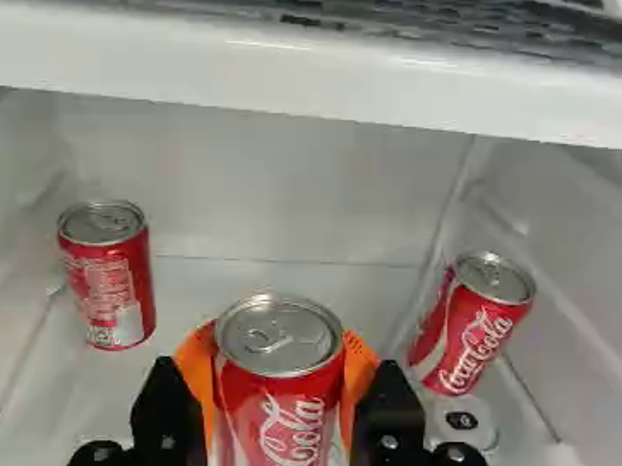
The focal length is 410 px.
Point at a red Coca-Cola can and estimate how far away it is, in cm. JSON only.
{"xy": [484, 295], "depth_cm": 26.0}
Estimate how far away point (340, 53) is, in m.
0.08
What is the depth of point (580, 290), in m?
0.28
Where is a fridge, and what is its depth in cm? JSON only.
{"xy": [340, 95], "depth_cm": 9.2}
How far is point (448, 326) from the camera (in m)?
0.28
